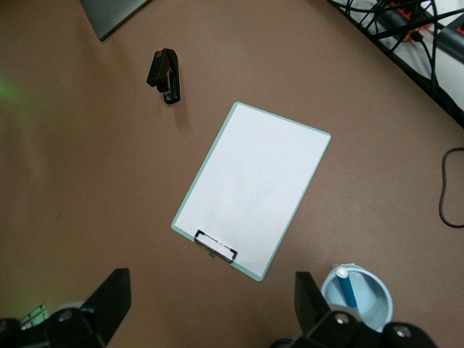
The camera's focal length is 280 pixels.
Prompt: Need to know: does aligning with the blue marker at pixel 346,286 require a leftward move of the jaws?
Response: no

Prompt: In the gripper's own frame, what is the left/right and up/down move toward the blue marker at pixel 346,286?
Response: right by 16.9 cm / down by 12.0 cm

